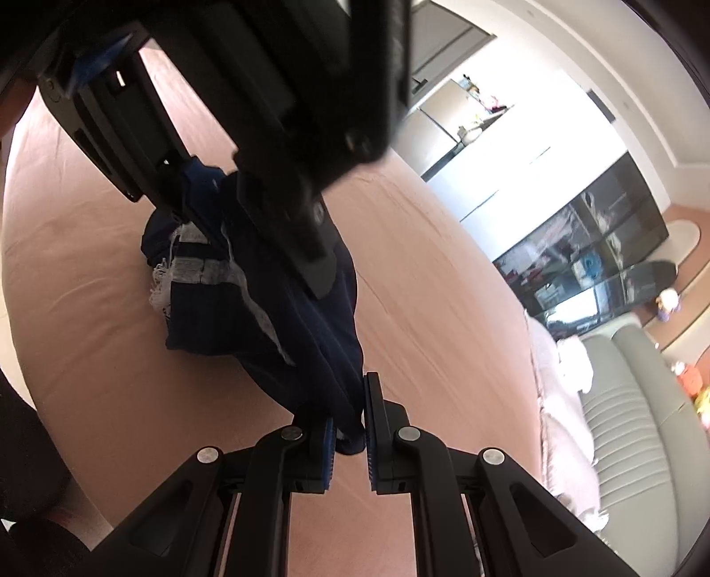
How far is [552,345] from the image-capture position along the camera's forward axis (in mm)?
963

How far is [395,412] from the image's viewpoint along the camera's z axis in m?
0.096

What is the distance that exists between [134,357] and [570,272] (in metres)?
2.337

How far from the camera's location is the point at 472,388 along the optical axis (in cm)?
37.7

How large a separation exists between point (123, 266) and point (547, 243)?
2.220 m

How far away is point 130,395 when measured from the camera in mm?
123

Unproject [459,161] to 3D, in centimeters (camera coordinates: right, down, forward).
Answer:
(76.3, -105.5, 166.9)

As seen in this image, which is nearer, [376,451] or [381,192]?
[376,451]

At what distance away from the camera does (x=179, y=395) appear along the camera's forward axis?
0.480 ft

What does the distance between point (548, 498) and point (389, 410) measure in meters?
0.066

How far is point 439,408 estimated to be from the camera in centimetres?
29.8

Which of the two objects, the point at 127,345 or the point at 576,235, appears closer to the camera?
the point at 127,345

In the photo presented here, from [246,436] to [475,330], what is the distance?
467mm

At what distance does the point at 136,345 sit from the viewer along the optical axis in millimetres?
141

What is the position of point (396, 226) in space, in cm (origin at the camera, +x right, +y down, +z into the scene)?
(8.6, -16.3, 53.3)

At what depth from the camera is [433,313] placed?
422 mm

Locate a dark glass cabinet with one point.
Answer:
(586,249)

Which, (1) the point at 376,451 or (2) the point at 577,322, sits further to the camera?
(2) the point at 577,322
